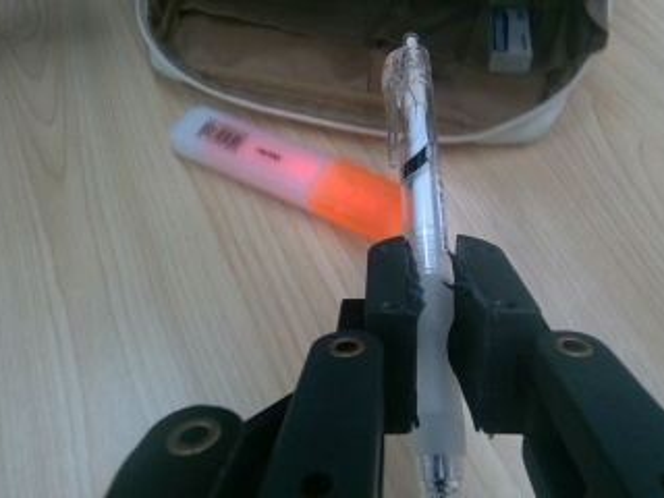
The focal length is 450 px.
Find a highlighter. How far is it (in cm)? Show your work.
Position in the image: (341, 191)
Endpoints: (278, 197), (300, 145)
Size in the image = √((300 - 278)² + (197 - 145)²) = 56 px
Real size ≈ 2.4 cm
Distance = focal length · real size / size in the image = 450 · 2.4 / 56 = 19.3 cm
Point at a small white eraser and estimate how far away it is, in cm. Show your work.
Position in the image: (515, 50)
Endpoints: (490, 39), (530, 39)
Size in the image = 530 - 490 = 40 px
Real size ≈ 1.7 cm
Distance = focal length · real size / size in the image = 450 · 1.7 / 40 = 19.1 cm
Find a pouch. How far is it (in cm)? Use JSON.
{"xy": [287, 57], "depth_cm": 22.6}
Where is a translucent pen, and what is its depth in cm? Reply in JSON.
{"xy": [438, 434], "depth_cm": 9.0}
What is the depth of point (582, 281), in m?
0.167
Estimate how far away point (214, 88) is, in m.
0.214
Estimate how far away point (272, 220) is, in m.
0.191
